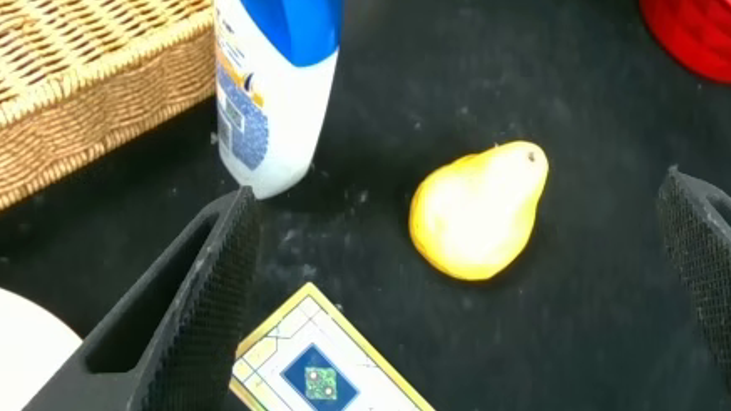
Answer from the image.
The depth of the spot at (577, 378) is 30.7 cm.
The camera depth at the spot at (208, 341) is 8.7 cm.
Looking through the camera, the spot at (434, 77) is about 36.9 cm away.
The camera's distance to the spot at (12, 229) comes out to 27.5 cm.
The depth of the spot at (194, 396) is 8.2 cm.
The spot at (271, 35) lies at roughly 18.6 cm from the camera.
